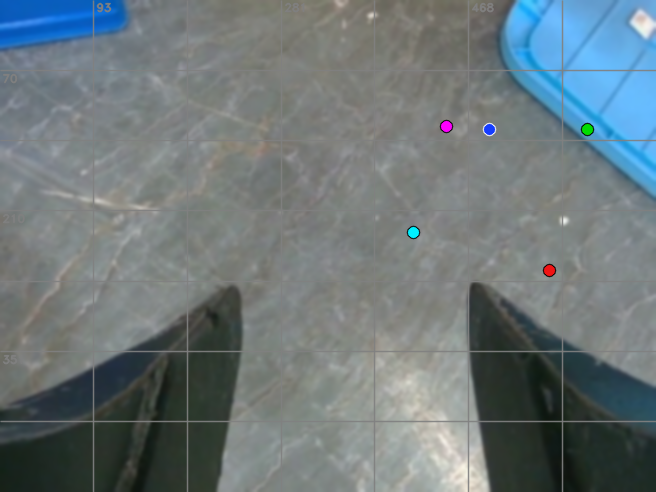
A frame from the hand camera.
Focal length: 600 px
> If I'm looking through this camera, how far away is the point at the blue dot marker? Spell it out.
forty-three centimetres
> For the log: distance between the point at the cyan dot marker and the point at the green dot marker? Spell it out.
sixteen centimetres
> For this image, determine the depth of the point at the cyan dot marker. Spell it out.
forty centimetres
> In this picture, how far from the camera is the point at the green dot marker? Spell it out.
forty-two centimetres
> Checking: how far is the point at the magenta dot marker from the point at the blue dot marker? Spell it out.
three centimetres
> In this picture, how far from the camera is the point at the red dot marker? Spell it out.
forty centimetres
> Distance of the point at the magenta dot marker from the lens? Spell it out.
forty-two centimetres
